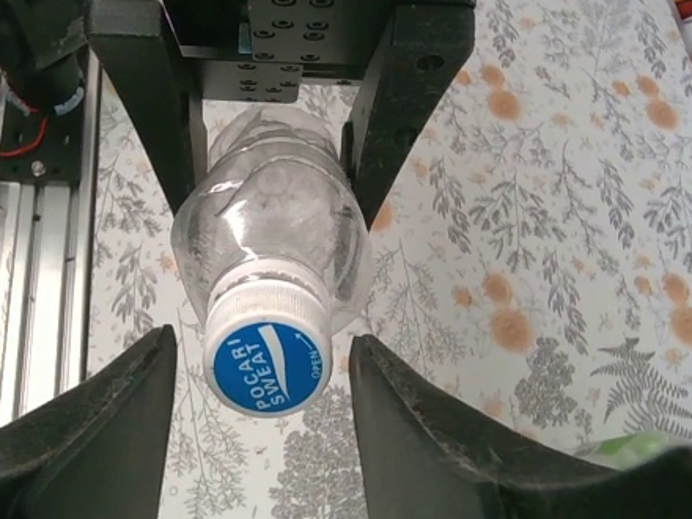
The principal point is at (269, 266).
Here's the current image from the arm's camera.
Q1. Suppose the fingertips of the gripper sit at the origin. Along the camera axes, x right, y up, z backward, where is the bottle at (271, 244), in cm?
A1. 0.2, 2.5, -1.5

